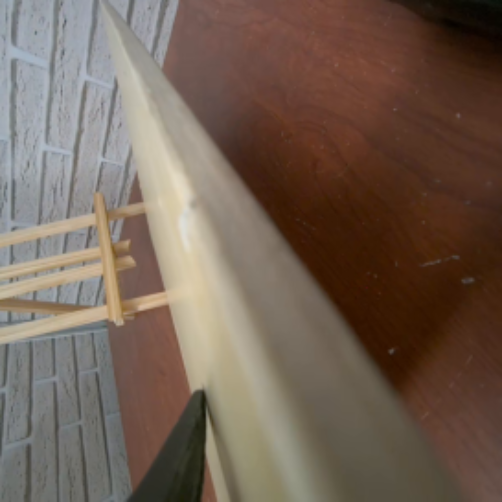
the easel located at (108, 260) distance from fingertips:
35 cm
